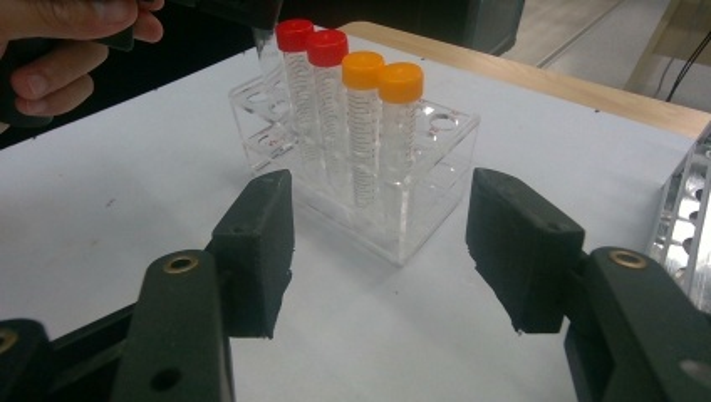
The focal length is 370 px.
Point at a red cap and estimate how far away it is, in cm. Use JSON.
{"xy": [327, 44], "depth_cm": 17.6}
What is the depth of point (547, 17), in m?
2.42
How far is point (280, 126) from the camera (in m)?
0.23
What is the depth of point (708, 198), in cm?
17.0
